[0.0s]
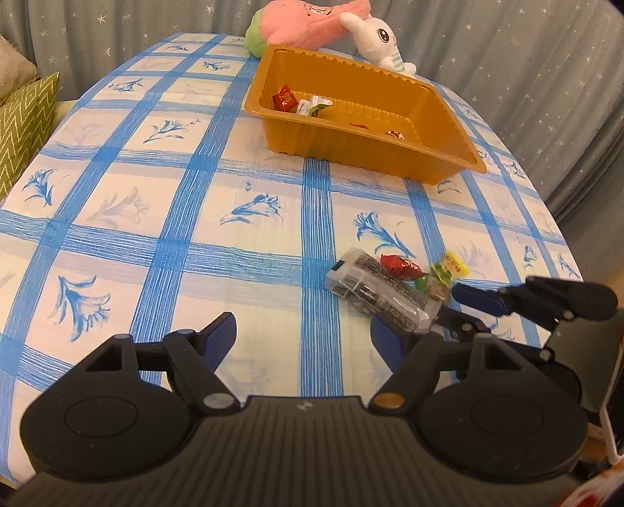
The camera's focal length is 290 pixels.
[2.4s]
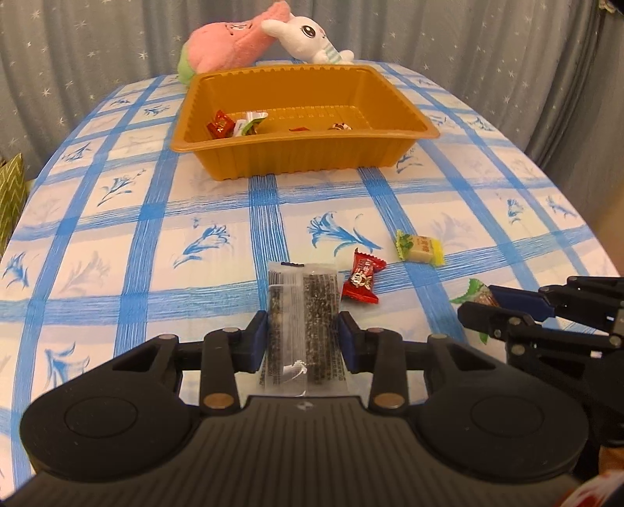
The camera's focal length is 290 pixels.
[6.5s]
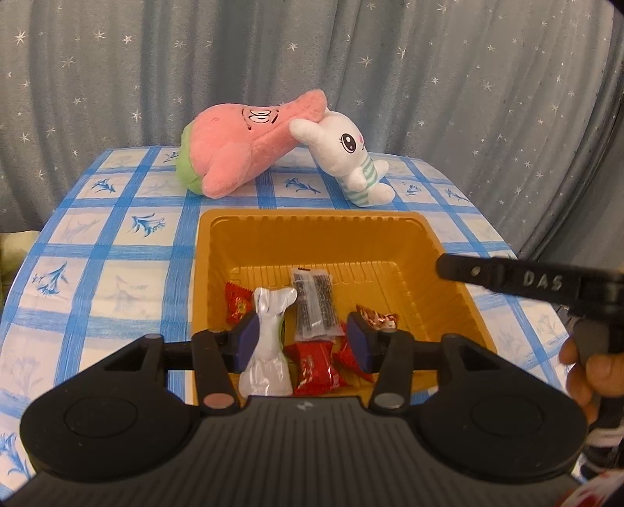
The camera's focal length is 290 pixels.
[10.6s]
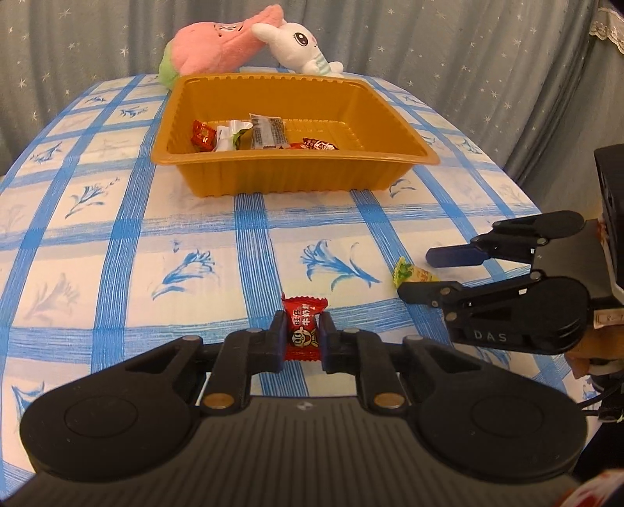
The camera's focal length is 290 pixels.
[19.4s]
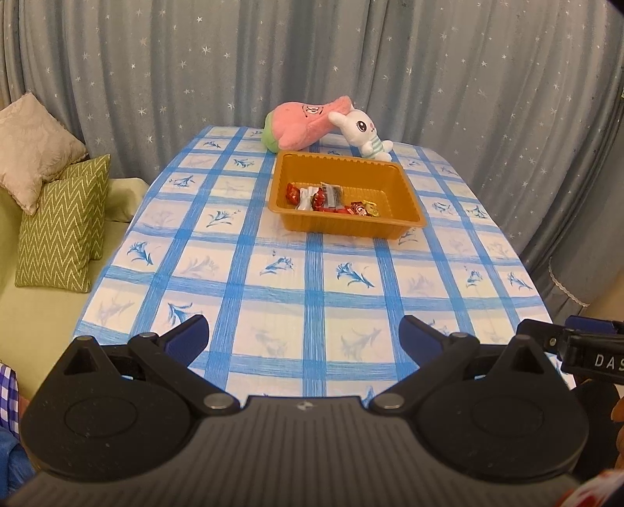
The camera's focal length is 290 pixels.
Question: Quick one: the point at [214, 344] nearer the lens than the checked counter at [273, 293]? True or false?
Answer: True.

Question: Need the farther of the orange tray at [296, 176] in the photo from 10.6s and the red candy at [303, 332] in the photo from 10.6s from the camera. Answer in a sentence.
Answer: For the orange tray at [296, 176] in the photo from 10.6s versus the red candy at [303, 332] in the photo from 10.6s, the deeper object is the orange tray.

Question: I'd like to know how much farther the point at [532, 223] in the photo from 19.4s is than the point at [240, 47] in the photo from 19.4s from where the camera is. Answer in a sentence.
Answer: With the point at [240, 47] in the photo from 19.4s set to zero depth, the point at [532, 223] in the photo from 19.4s sits at 32.4cm.

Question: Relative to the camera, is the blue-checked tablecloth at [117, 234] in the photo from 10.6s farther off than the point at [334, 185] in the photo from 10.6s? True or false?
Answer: False.

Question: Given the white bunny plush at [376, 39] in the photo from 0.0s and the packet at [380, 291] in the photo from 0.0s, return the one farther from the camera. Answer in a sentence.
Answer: Comparing the white bunny plush at [376, 39] in the photo from 0.0s with the packet at [380, 291] in the photo from 0.0s, the object at greater depth is the white bunny plush.

